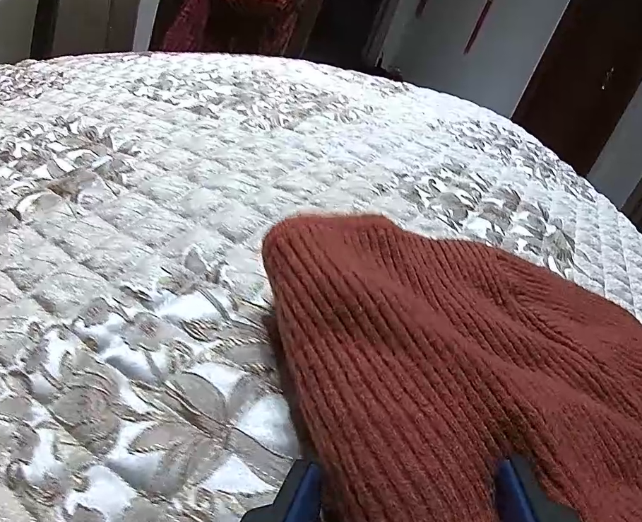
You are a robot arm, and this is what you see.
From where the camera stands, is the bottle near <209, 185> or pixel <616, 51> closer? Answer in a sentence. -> I can't spot any bottle.
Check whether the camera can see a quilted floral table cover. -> Yes.
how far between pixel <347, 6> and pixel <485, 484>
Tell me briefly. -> Roughly 379.1 cm.
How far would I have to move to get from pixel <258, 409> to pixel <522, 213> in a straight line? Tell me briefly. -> Roughly 28.3 cm.
